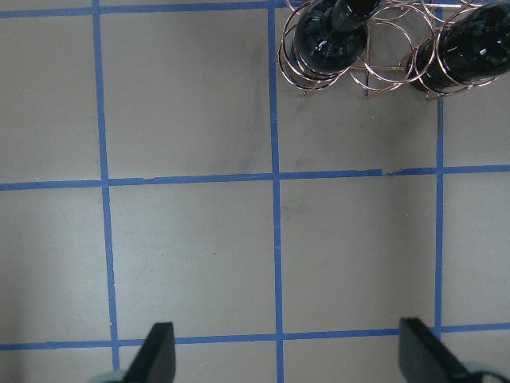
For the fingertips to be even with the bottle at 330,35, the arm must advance 8 in.
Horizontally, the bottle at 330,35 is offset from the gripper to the right.
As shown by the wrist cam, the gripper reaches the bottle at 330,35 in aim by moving up.
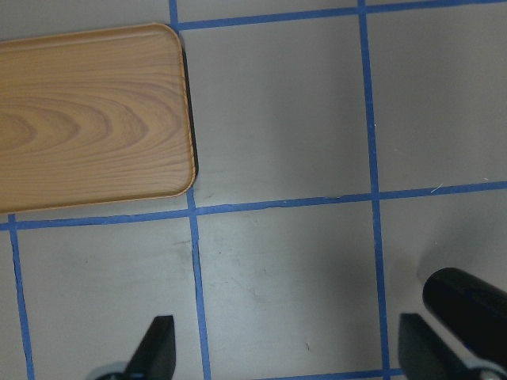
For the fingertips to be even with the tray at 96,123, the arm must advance 13 in.
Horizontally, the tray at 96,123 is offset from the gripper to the left.
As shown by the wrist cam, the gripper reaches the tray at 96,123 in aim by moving up.
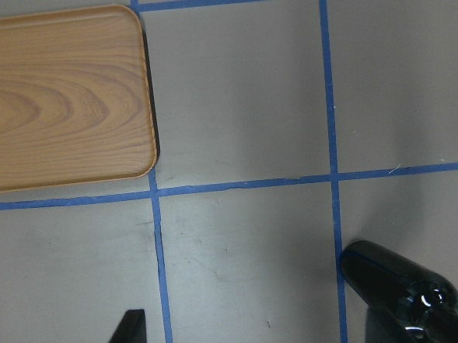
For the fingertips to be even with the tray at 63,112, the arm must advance 13 in.
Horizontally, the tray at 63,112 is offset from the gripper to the left.
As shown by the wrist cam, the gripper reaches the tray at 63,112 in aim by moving up.
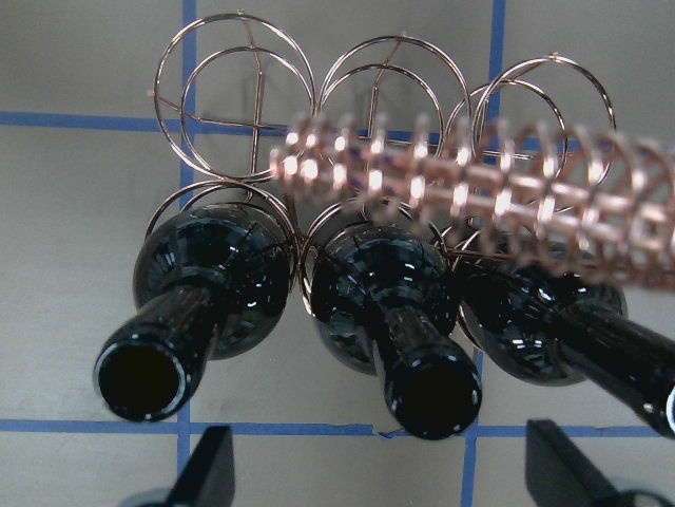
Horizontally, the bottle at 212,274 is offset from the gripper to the left.
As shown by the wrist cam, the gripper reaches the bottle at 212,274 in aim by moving up.
